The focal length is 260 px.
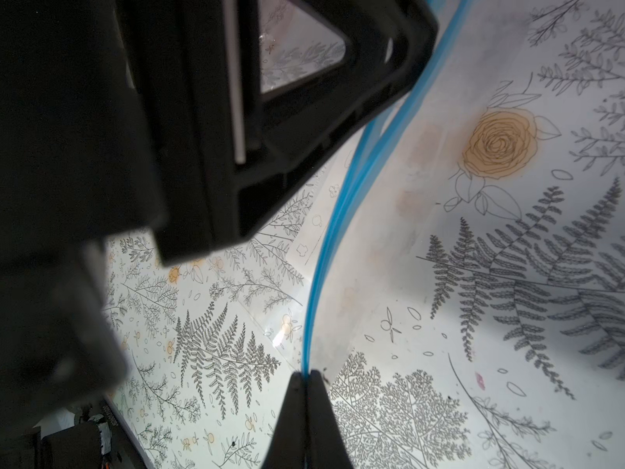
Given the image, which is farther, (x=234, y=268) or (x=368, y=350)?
(x=234, y=268)

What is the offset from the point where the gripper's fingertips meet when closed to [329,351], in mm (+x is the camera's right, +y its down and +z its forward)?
(16, 32, 106)

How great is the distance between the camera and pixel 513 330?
0.148m

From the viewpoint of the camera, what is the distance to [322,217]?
0.219 m

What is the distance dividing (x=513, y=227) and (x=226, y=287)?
0.239 meters

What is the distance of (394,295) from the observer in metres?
0.182

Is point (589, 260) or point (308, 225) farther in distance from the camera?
point (308, 225)

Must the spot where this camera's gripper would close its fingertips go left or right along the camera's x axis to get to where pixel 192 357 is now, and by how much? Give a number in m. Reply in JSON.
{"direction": "left", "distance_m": 0.129}

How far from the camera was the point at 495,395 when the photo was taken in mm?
147

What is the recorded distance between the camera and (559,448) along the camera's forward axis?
0.132 m

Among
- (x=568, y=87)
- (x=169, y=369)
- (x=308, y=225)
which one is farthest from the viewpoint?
(x=169, y=369)

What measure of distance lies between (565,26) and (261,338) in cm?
28.6

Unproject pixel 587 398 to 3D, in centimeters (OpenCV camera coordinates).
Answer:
(13.1, 7.3, 13.0)

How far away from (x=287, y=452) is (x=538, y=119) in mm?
197

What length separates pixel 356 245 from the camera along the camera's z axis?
0.201 metres

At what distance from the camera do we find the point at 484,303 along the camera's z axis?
15.6 cm

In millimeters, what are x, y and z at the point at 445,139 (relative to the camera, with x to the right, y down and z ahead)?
(88, -59, 178)

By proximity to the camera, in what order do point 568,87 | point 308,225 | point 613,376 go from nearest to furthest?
point 613,376 → point 568,87 → point 308,225

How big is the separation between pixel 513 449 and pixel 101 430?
0.460m

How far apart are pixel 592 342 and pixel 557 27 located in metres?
0.161

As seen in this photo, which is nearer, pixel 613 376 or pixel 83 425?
pixel 613 376

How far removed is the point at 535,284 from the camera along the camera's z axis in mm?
146

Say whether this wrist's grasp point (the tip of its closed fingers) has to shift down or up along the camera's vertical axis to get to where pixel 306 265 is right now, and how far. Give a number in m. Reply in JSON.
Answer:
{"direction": "up", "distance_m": 0.027}

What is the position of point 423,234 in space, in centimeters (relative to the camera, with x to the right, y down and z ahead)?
(7.3, 0.0, 17.8)

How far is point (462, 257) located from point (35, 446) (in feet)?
1.626

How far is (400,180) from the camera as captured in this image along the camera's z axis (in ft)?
0.625

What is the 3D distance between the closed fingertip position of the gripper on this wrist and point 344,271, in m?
0.114
